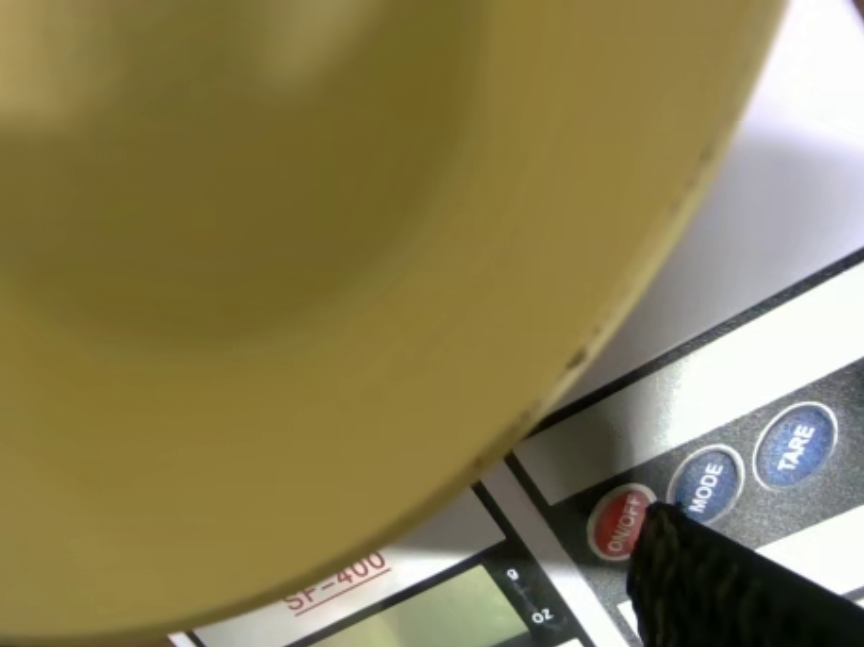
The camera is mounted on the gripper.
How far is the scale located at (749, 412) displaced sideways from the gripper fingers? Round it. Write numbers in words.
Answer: Right seven centimetres.
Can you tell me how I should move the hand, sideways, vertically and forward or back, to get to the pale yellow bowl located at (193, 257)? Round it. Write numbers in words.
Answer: Left two centimetres, up four centimetres, forward two centimetres.
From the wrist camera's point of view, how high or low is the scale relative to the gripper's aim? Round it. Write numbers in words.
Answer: Up two centimetres.
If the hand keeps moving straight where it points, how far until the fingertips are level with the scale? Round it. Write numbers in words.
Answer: One centimetre.
